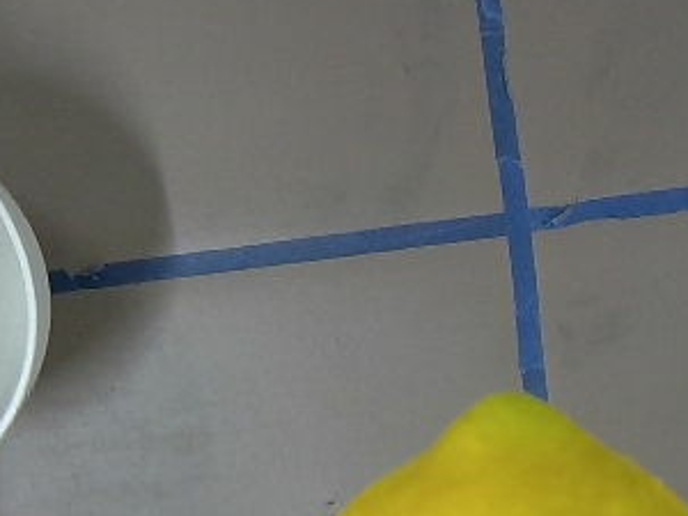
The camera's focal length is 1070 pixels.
[INFO] camera-to-surface at 468,72 distance: 17.1 inches
[INFO] camera-to-surface at 581,267 distance: 17.1 inches
[INFO] camera-to-surface at 278,184 distance: 17.5 inches
[INFO] camera-to-surface at 127,338 distance: 18.0 inches
[INFO] camera-to-surface at 597,248 distance: 17.1 inches
